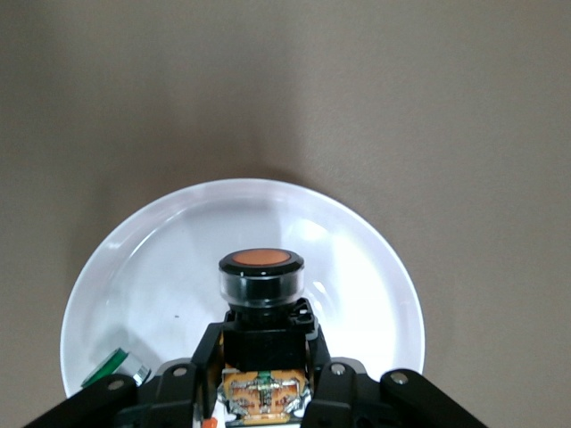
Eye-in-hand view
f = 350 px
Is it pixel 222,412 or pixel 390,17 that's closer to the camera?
Pixel 222,412

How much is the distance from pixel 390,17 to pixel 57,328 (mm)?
About 241 millimetres

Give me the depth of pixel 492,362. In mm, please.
About 207 millimetres

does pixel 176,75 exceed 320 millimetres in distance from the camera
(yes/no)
No

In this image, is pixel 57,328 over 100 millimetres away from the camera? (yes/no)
Yes

